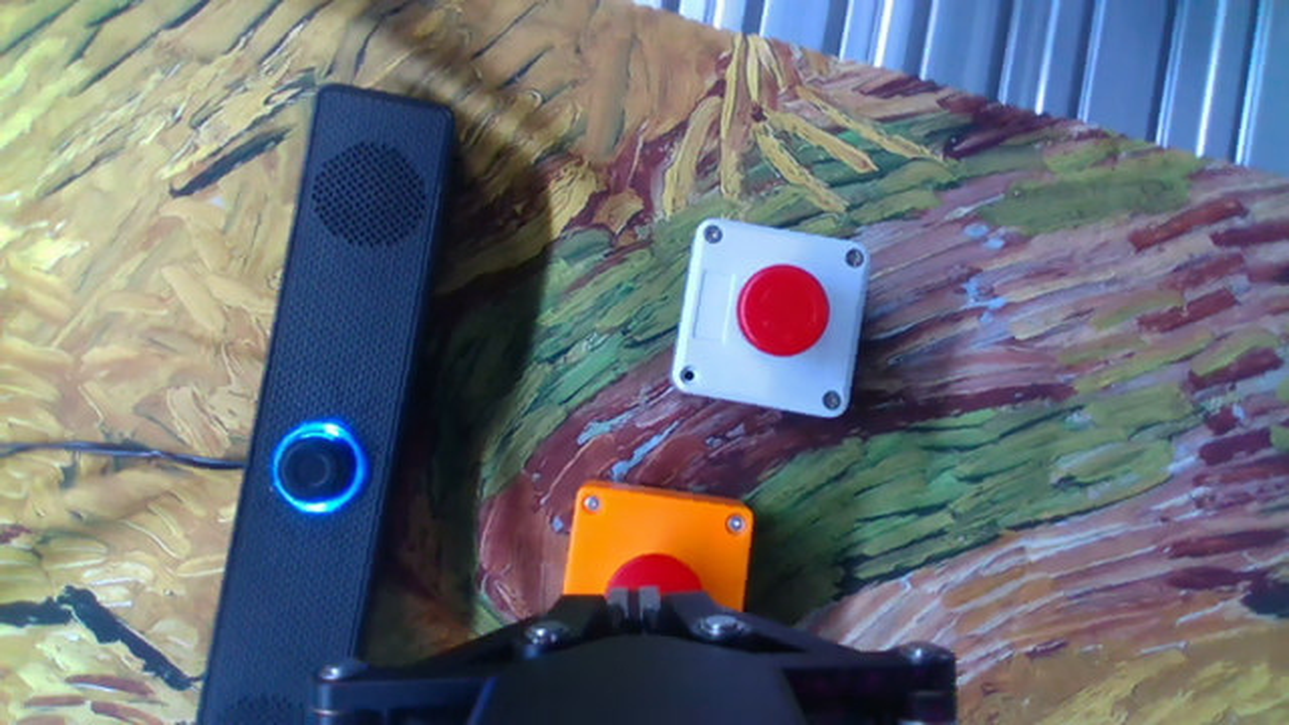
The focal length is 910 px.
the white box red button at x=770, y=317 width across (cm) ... 6.9
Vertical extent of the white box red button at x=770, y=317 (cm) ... 9.5
